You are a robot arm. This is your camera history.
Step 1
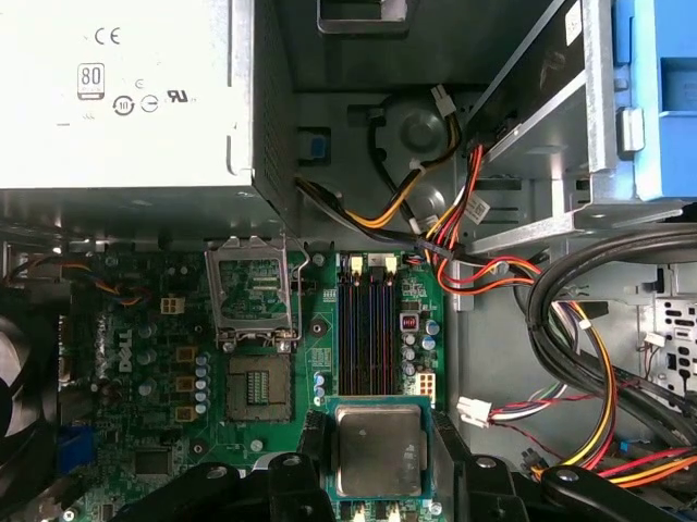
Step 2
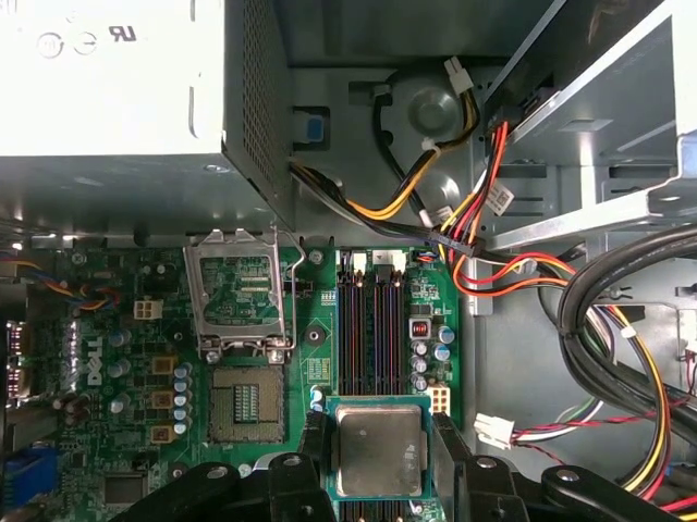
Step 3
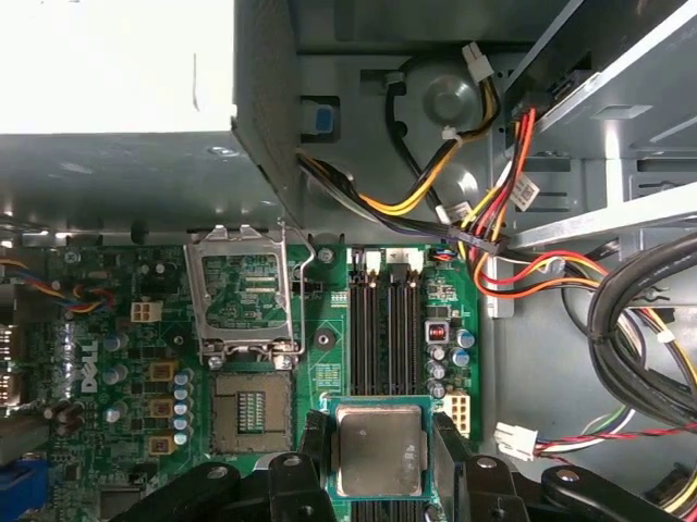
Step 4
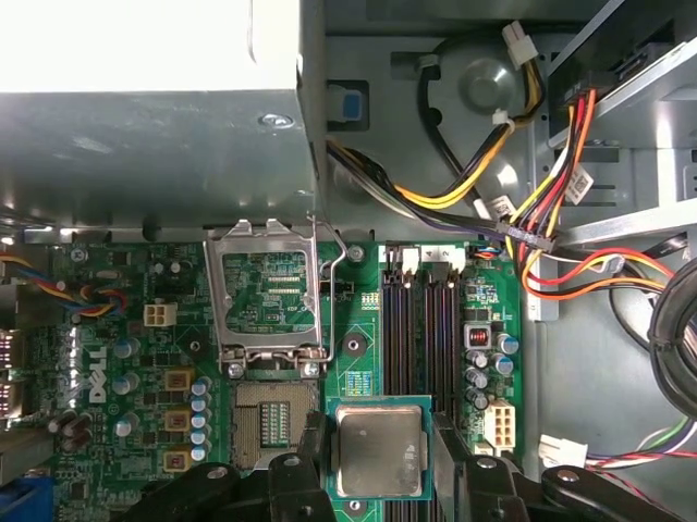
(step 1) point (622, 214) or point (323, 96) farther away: point (323, 96)
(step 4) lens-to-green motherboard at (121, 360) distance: 20 centimetres
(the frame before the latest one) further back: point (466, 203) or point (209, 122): point (466, 203)
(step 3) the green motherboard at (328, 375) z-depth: 22 centimetres
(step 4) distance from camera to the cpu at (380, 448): 15 centimetres
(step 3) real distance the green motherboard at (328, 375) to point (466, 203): 12 centimetres
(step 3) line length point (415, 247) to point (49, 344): 20 centimetres
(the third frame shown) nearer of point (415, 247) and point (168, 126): point (168, 126)
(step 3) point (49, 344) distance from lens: 22 centimetres
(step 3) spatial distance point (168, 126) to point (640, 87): 16 centimetres
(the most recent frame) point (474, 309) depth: 21 centimetres
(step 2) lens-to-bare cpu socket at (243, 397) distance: 23 centimetres
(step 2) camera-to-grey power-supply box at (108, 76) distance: 10 centimetres
